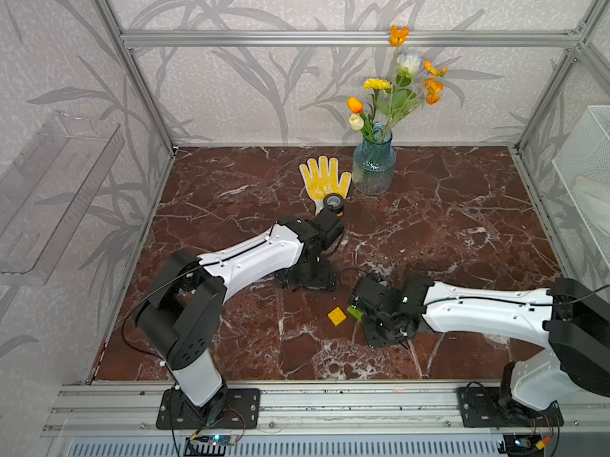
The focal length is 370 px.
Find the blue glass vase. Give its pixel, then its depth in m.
(373, 162), 1.040 m
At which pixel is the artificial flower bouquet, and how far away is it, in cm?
(390, 104), 96.8 cm
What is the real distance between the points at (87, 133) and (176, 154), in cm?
34.6
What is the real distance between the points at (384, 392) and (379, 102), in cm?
68.6
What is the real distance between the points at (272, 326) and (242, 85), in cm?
67.7
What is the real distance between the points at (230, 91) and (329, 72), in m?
0.31
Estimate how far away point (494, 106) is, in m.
1.17
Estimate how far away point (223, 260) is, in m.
0.51
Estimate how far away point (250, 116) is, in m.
1.19
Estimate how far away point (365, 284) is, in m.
0.66
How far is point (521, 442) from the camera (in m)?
0.76
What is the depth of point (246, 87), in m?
1.10
